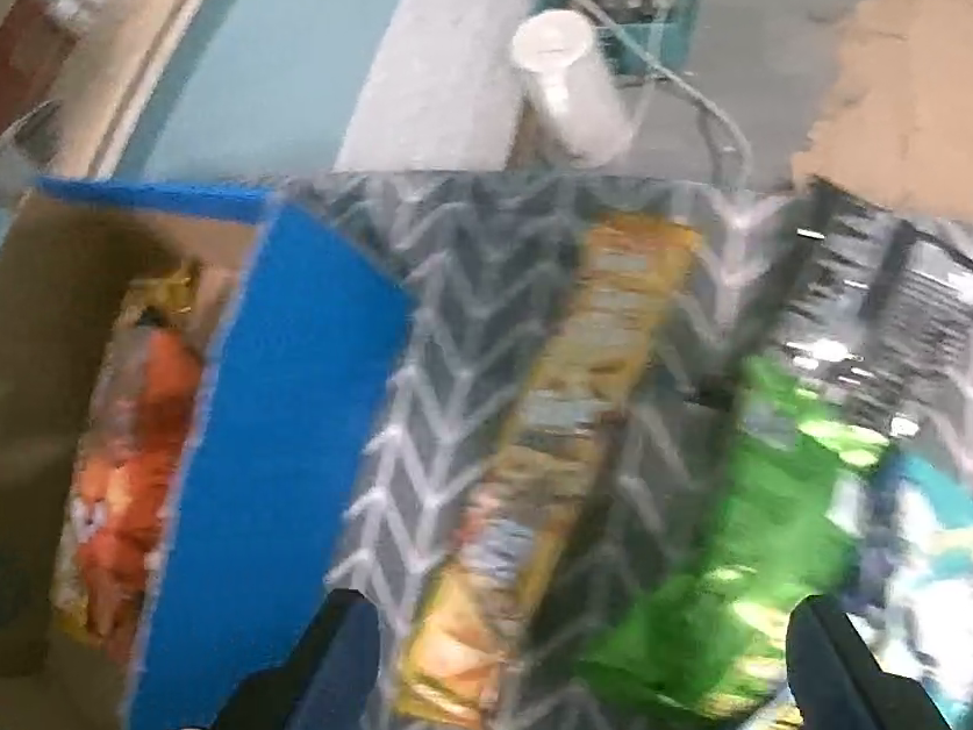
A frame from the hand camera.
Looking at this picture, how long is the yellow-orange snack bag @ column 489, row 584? 224 mm
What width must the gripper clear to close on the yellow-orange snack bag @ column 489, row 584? 40 mm
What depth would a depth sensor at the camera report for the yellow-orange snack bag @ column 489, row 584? 270 mm
